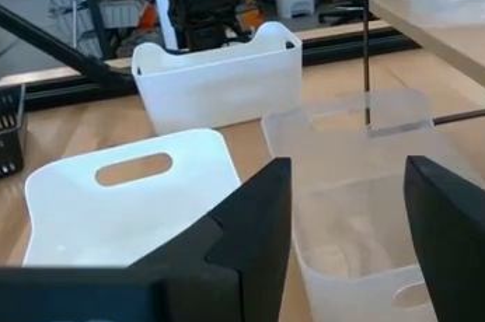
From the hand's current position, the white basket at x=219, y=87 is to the left.
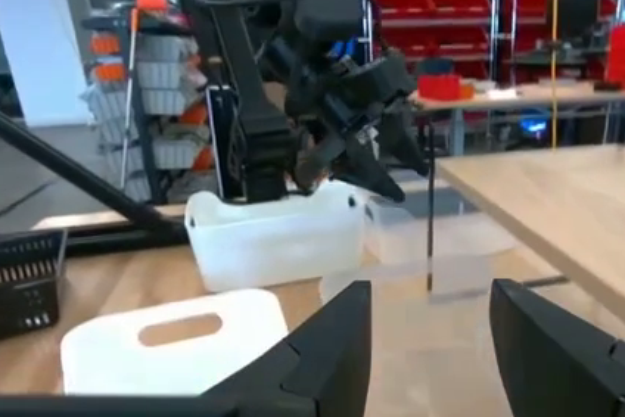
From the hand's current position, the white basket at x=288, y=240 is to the left.
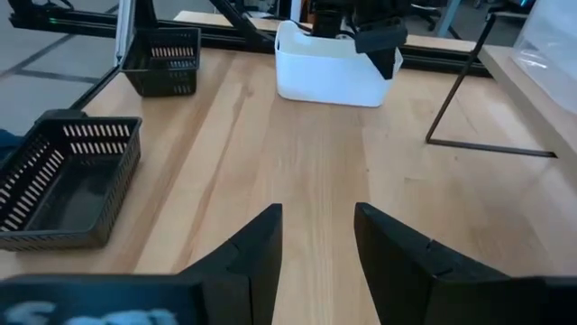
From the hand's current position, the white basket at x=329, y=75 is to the right.
